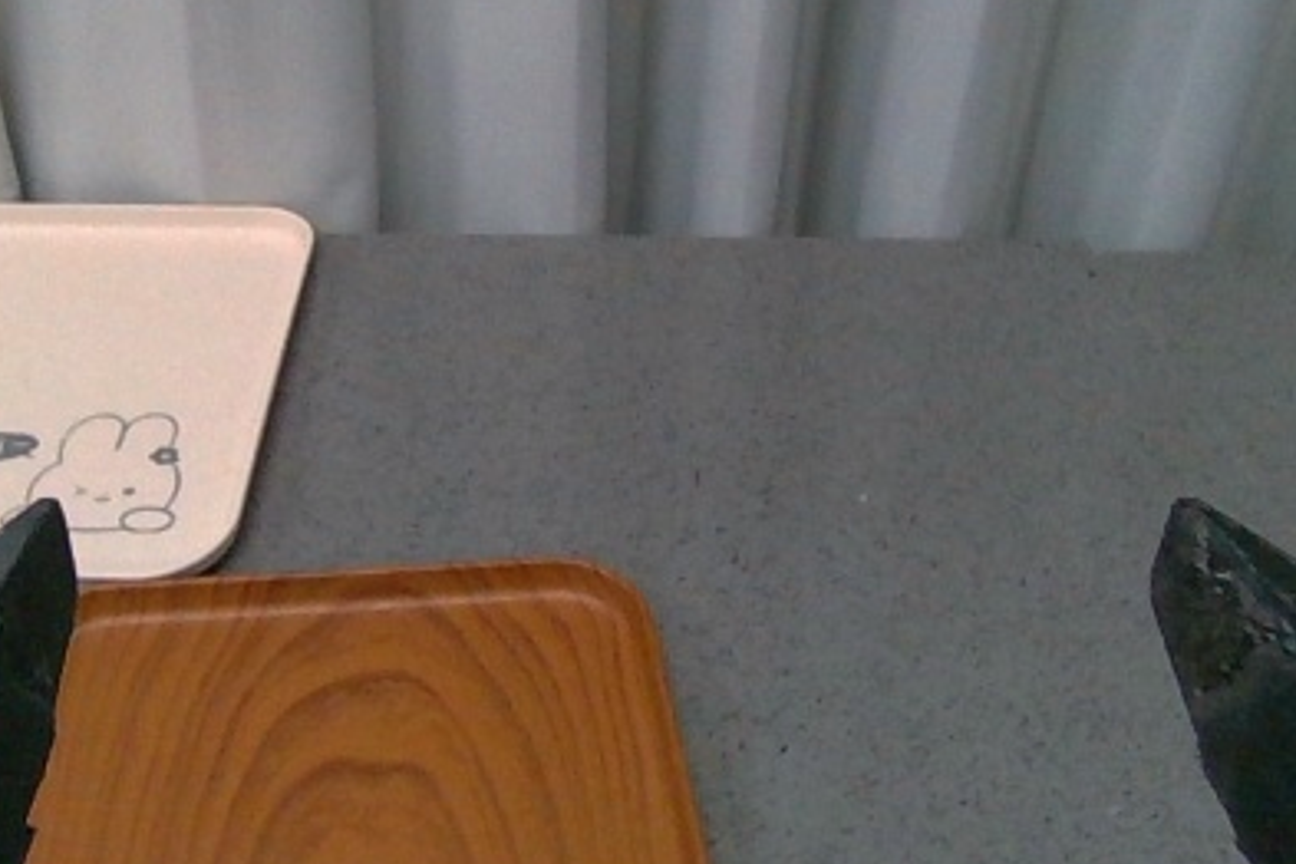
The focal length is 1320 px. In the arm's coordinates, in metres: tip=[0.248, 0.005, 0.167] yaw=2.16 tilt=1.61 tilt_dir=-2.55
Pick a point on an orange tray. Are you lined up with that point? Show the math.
Orange tray: pixel (347, 783)
Going straight down, the gripper lands: below the image
Gap right in the image ≈ -0.058 m
Gap up in the image ≈ 0.203 m
Image right, in the arm's axes = (cos(yaw), sin(yaw)) = (cos(2.16), sin(2.16)) = (-0.556, 0.831)
Image up, in the arm's axes = (-sin(yaw), cos(yaw)) = (-0.831, -0.556)
Move = gap right × image right + gap up × image up = -0.058 × (-0.556, 0.831) + 0.203 × (-0.831, -0.556) = (-0.136, -0.161) m
Target = tip + move = (0.248, 0.005) + (-0.136, -0.161) = (0.112, -0.156) m
Length of the move = √((-0.136)² + (-0.161)²) = 0.211 m
Lined up (within 0.02 m)? 0.211 ≥ 0.02, so no
